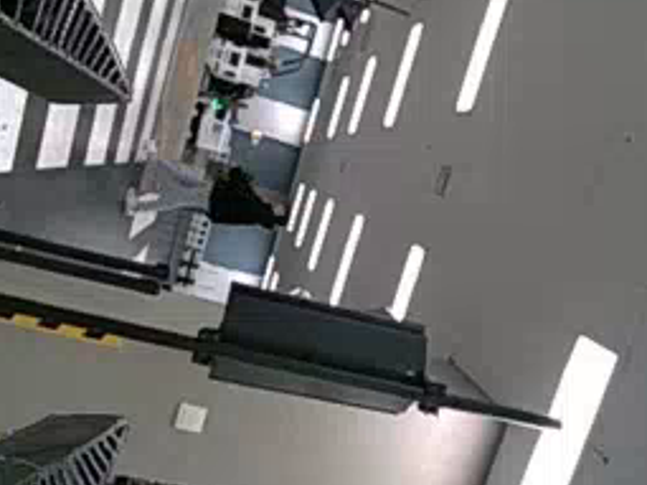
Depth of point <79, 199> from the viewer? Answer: 407 centimeters
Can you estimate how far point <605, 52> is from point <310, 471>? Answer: 254 centimeters
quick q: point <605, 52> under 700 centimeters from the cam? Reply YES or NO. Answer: YES
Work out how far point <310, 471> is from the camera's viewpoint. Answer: 256 centimeters
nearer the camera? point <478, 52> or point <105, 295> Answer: point <105, 295>
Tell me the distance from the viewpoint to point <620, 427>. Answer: 200 centimeters
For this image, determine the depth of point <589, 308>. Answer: 236 centimeters
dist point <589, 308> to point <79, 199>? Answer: 347 centimeters
